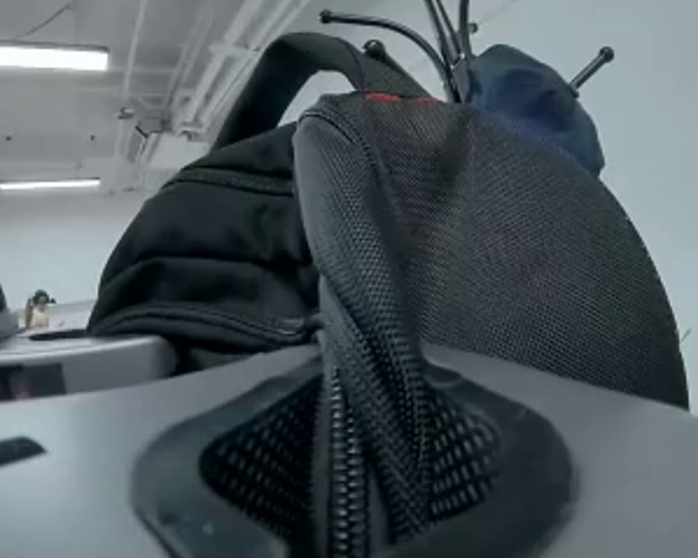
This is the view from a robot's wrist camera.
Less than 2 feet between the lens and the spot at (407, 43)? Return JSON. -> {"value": false}
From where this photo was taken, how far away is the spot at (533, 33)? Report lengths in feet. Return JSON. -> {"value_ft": 3.2}
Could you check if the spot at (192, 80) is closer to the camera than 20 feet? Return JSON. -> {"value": true}
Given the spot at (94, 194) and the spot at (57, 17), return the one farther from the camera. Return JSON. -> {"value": "spot at (94, 194)"}
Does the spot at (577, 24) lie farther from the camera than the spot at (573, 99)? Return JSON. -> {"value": true}
